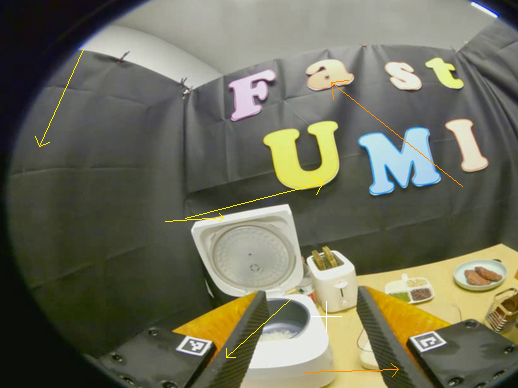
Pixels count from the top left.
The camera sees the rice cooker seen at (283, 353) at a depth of 274mm.
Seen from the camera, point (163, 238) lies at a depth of 973mm.
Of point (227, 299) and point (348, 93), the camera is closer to point (348, 93).
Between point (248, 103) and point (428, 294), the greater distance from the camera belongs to point (248, 103).
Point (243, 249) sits 511mm from the camera.
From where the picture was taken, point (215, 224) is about 484mm away.
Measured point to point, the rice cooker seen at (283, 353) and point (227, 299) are 941mm apart.
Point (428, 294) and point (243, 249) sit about 611mm from each other.
